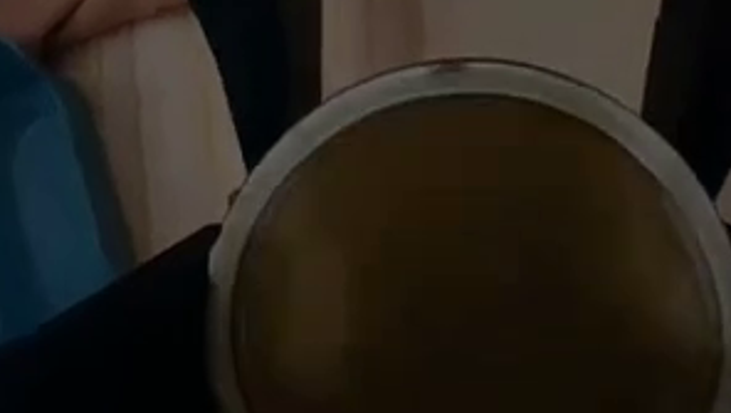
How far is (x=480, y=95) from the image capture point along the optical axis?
0.307 feet

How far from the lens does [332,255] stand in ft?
0.313

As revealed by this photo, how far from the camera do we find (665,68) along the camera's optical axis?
14.0 centimetres

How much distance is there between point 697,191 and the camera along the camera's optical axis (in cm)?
8.8

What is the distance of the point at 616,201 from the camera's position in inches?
3.57

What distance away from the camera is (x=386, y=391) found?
9.5 centimetres

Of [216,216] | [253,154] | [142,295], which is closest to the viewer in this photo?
[142,295]

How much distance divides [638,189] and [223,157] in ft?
1.000

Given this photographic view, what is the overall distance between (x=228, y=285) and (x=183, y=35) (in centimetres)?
31.3

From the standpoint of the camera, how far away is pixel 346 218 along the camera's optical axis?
3.76 inches

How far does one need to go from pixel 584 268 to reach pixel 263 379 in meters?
0.039

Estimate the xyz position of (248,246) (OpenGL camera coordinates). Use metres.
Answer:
(-0.014, -0.005, -0.095)

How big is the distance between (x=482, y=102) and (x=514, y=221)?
14 mm

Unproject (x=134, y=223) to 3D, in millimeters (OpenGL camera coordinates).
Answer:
(-110, -8, -389)

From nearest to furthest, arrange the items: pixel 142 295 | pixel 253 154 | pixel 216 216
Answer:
pixel 142 295, pixel 253 154, pixel 216 216

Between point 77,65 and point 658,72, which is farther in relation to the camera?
point 77,65

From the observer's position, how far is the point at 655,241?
90 millimetres

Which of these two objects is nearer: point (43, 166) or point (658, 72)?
point (658, 72)

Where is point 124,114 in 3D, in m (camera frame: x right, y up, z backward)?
(-0.117, 0.045, -0.391)

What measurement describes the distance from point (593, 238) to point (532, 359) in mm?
16

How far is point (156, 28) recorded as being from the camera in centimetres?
38.8

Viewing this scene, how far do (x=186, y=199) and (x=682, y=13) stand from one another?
286 millimetres

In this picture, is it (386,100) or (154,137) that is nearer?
(386,100)
